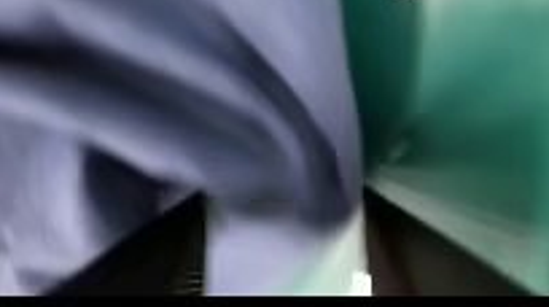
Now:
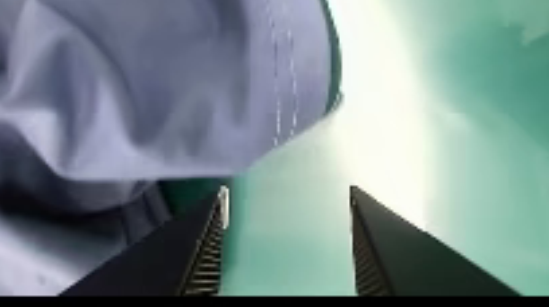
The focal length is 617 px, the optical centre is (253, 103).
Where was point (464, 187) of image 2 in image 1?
out of view
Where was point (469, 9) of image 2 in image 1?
out of view
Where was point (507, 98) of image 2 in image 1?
out of view
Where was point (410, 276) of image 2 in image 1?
on the gripper
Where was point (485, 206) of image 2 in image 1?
out of view
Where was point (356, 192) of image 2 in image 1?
on the gripper
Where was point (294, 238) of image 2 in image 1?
out of view
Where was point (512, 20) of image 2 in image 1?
out of view
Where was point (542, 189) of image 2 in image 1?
out of view
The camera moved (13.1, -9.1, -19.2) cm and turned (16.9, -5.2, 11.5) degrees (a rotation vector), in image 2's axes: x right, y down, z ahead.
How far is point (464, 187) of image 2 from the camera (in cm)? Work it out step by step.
Same point in image 1: out of view, so can't triangulate
Estimated depth ≈ 22.2 cm
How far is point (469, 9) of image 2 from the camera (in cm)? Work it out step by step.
Same point in image 1: out of view, so can't triangulate
Estimated depth ≈ 20.5 cm
